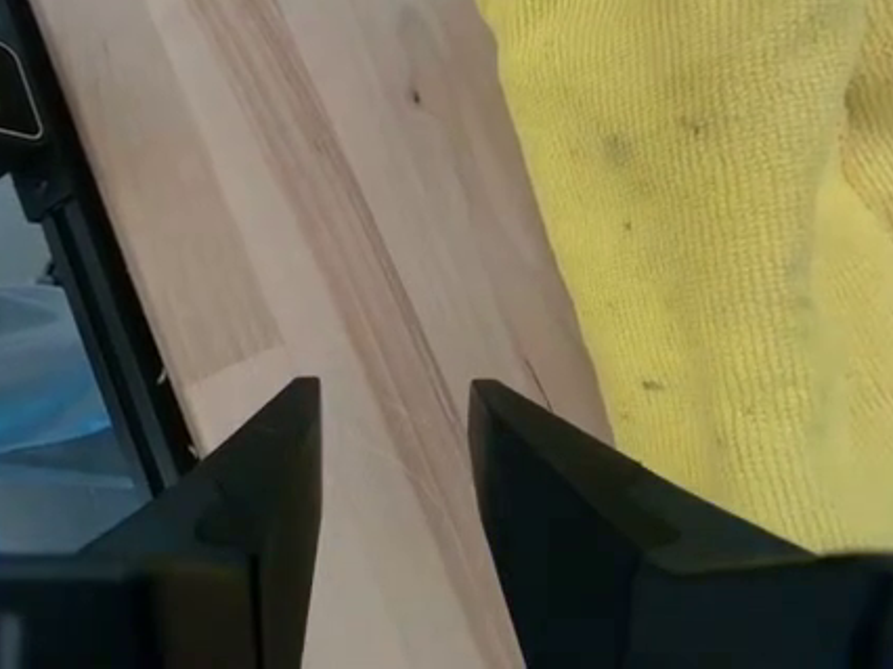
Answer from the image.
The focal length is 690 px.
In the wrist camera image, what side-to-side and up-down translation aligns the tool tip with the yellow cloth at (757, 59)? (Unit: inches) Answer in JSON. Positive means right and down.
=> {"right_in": 2.8, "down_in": -2.0}
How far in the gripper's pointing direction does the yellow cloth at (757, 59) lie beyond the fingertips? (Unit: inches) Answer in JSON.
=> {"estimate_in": 1.9}
